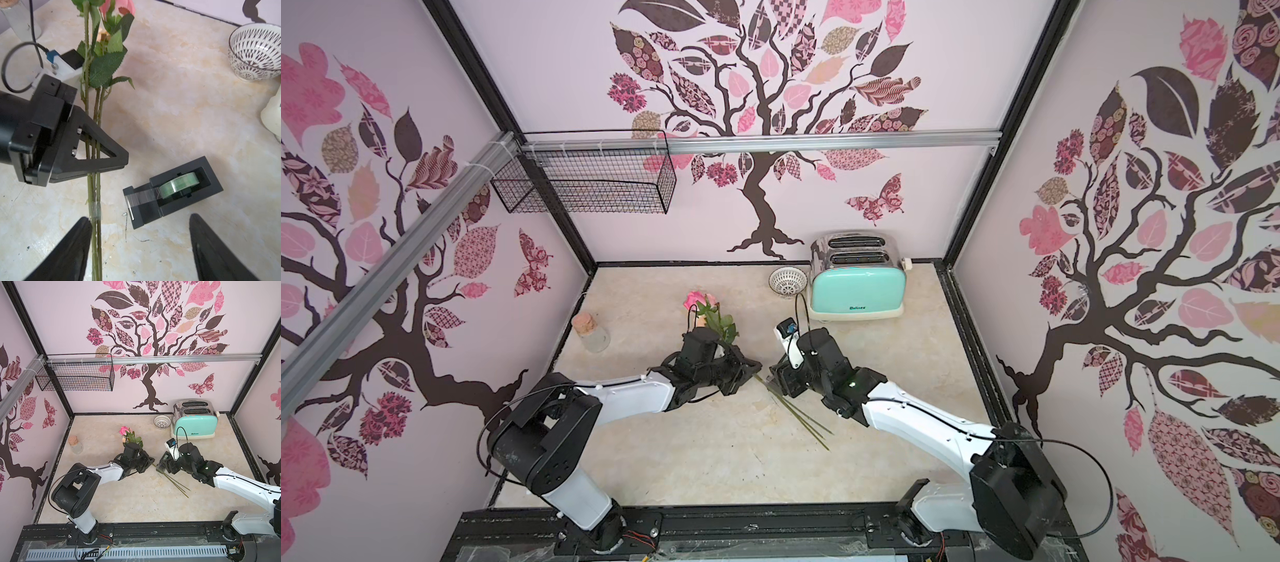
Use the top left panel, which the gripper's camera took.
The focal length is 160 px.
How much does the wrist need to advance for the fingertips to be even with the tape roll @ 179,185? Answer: 75 millimeters
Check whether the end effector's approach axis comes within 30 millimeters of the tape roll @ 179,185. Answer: no
